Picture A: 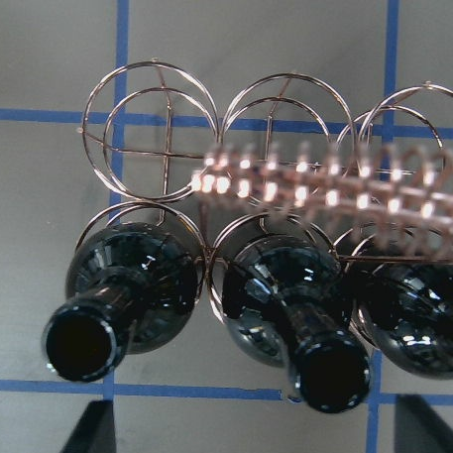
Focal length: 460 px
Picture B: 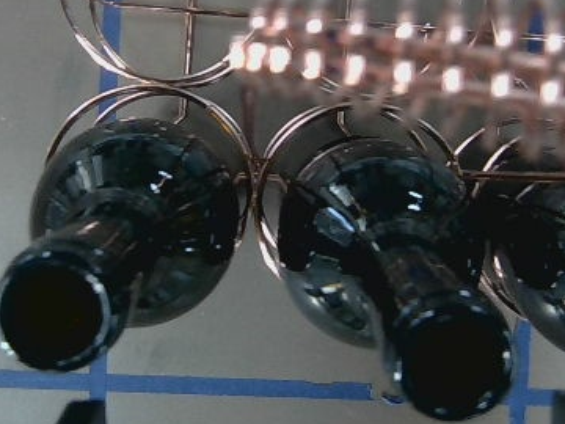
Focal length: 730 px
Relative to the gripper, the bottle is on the left.
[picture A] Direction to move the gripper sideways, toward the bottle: left.
